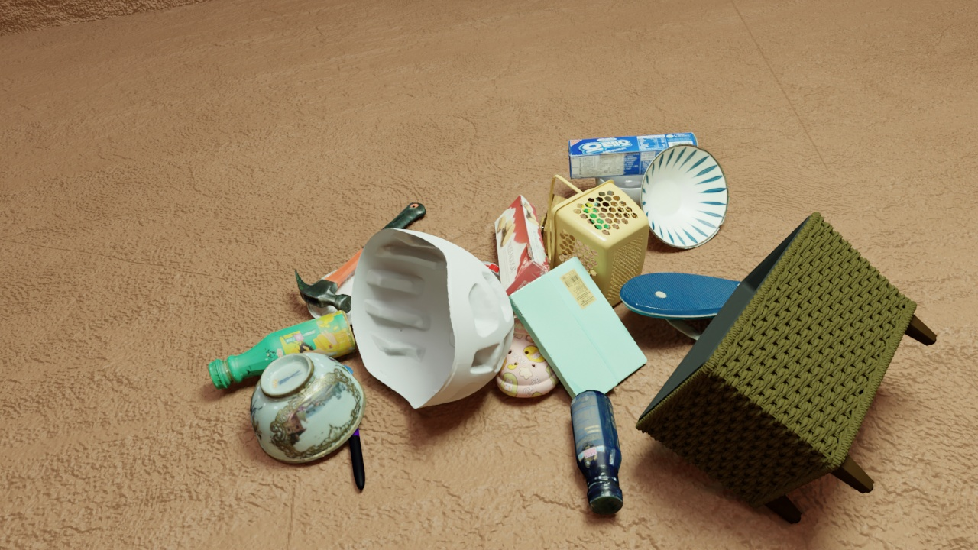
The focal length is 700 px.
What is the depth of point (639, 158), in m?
1.239
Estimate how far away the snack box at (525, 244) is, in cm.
114.4
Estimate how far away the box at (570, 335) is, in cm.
98.7
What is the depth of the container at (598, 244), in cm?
109.6
